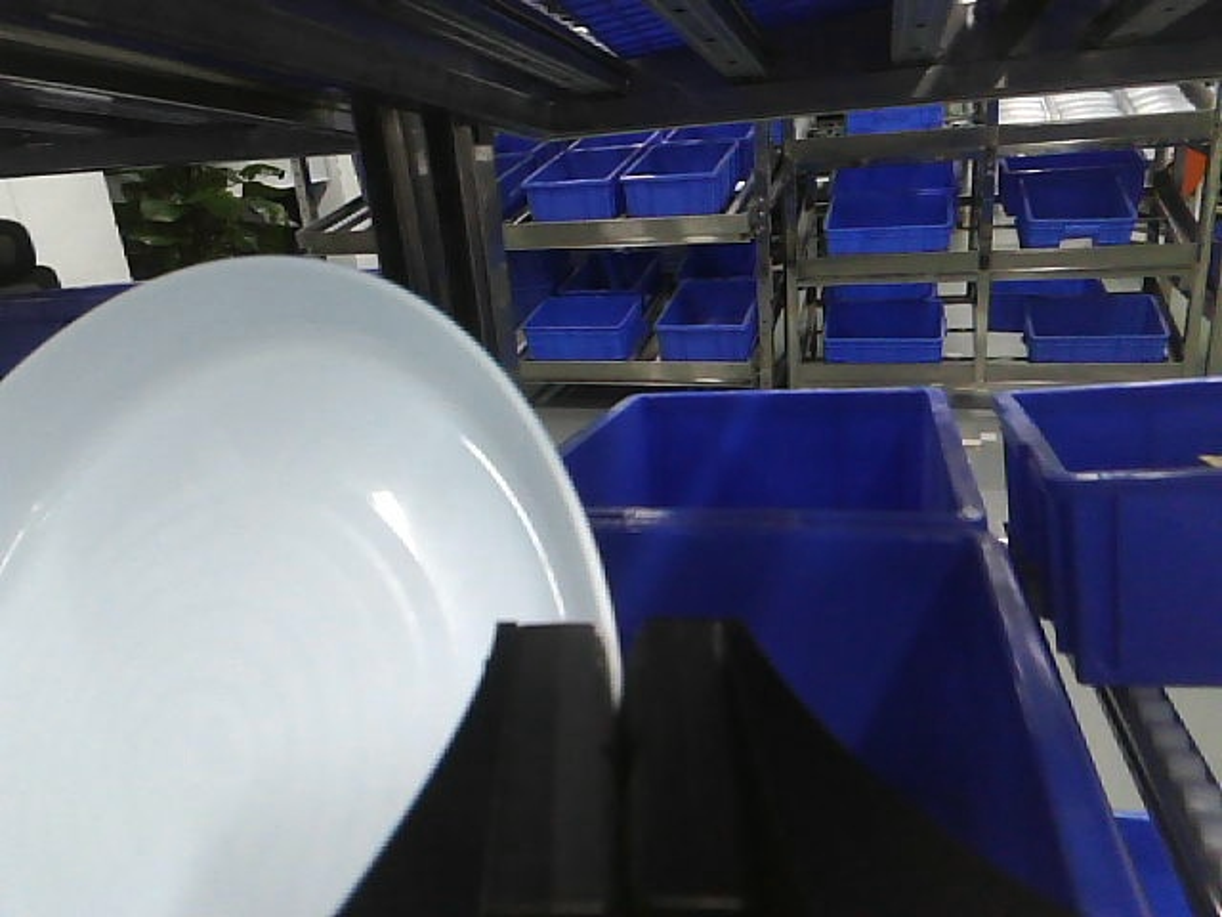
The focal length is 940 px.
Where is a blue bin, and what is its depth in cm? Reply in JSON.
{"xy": [846, 453], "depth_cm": 110.0}
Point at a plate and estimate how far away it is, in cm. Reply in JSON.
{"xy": [281, 497], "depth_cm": 17.4}
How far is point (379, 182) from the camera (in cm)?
81.5
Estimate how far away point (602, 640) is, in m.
0.116
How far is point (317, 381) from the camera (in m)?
0.173
